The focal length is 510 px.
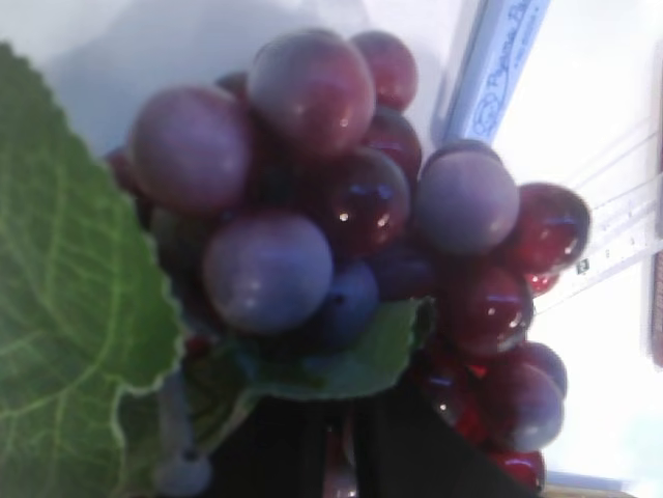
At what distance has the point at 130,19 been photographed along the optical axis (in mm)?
105

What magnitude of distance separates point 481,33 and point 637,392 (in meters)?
0.18

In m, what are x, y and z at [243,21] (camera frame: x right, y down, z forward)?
(-0.019, -0.046, 0.113)

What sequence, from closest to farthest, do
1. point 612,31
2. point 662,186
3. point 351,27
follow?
1. point 351,27
2. point 612,31
3. point 662,186

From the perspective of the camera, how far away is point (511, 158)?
156 millimetres

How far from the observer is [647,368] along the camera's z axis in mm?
223

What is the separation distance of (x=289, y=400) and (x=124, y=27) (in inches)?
3.17

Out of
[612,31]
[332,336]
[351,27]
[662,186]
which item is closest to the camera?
[332,336]

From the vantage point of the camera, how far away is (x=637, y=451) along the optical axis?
0.25 m

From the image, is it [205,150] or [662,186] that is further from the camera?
[662,186]

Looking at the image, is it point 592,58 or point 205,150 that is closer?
point 205,150

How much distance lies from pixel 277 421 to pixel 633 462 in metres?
0.24

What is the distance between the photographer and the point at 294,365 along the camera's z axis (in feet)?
0.28

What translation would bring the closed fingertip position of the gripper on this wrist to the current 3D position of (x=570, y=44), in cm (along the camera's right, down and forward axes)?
(6.7, -8.6, 2.9)

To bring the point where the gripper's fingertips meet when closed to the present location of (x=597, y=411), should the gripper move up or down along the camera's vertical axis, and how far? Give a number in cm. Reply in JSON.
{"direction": "down", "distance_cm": 4.5}

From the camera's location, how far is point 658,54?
0.535 feet

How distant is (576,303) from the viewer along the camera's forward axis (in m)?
0.19

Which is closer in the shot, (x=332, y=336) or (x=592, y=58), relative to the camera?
(x=332, y=336)

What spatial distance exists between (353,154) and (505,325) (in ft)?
0.13

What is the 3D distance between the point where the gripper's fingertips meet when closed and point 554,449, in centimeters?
14.5

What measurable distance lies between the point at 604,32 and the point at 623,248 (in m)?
0.08

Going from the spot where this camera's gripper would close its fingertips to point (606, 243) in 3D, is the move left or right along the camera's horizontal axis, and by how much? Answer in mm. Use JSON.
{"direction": "right", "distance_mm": 95}

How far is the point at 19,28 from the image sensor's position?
98 millimetres

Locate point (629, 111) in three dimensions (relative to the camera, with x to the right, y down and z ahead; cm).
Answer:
(9.7, -3.9, 16.7)

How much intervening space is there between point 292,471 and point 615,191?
0.16 meters

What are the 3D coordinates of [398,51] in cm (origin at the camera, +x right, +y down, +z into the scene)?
(1.4, -3.8, 10.7)

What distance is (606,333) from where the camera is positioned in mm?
202
